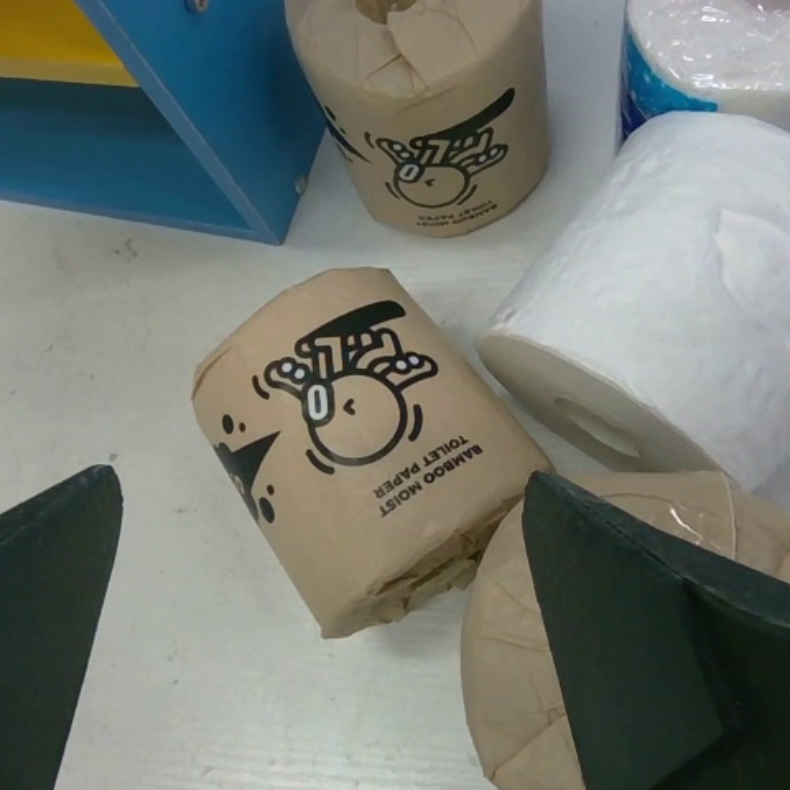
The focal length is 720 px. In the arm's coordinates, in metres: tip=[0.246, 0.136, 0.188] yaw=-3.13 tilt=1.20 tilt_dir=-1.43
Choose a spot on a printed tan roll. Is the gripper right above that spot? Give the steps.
Printed tan roll: at (381, 456)
Where the gripper would land: (407, 532)
Gap right in the image ≈ -0.008 m
Gap up in the image ≈ 0.026 m
Image right, in the arm's axes = (cos(yaw), sin(yaw)) = (cos(-3.13), sin(-3.13)) = (-1.000, -0.012)
Image up, in the arm's axes = (-sin(yaw), cos(yaw)) = (0.012, -1.000)
Move = gap right × image right + gap up × image up = -0.008 × (-1.000, -0.012) + 0.026 × (0.012, -1.000) = (0.008, -0.026) m
New position = tip + move = (0.246, 0.136) + (0.008, -0.026) = (0.254, 0.110) m
Length of the move = √(0.008² + (-0.026)²) = 0.027 m
Lined up (within 0.02 m)? 0.027 ≥ 0.02, so no
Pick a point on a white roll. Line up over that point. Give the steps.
White roll: at (670, 338)
Where the gripper would land: (407, 532)
Gap right in the image ≈ 0.085 m
Gap up in the image ≈ 0.055 m
Image right, in the arm's axes = (cos(yaw), sin(yaw)) = (cos(-3.13), sin(-3.13)) = (-1.000, -0.012)
Image up, in the arm's axes = (-sin(yaw), cos(yaw)) = (0.012, -1.000)
Move = gap right × image right + gap up × image up = 0.085 × (-1.000, -0.012) + 0.055 × (0.012, -1.000) = (-0.084, -0.056) m
New position = tip + move = (0.246, 0.136) + (-0.084, -0.056) = (0.162, 0.080) m
Length of the move = √((-0.084)² + (-0.056)²) = 0.101 m
Lined up to begin with (within 0.02 m)? 0.101 ≥ 0.02, so no
